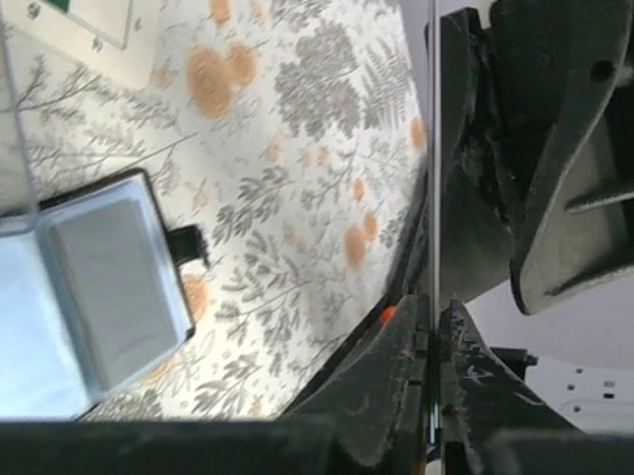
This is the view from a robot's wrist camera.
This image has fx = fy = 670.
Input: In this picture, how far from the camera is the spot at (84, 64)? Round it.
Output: 37 cm.
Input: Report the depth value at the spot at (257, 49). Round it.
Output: 51 cm.
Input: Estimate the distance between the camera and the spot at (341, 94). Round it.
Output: 62 cm.
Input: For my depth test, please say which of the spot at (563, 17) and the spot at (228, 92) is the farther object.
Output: The spot at (228, 92).
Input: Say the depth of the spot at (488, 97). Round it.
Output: 23 cm.
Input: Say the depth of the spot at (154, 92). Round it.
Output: 41 cm.
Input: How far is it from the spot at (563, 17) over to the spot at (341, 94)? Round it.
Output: 40 cm.
